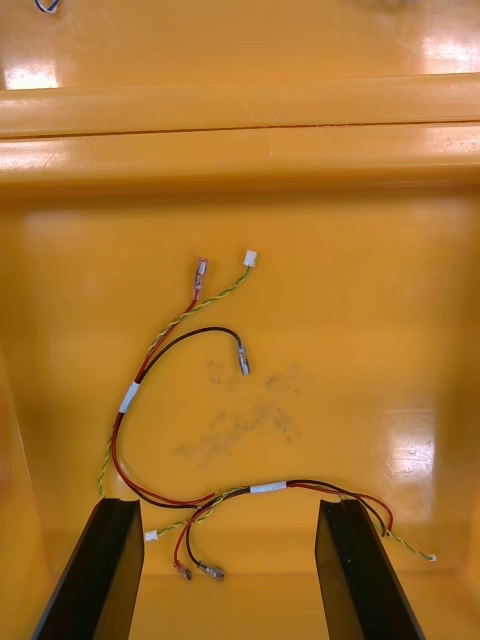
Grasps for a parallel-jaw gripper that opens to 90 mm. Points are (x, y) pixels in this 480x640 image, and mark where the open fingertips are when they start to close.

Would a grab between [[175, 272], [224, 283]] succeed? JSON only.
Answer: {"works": true}

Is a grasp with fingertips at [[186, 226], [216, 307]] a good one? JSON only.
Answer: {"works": false, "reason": "slips"}

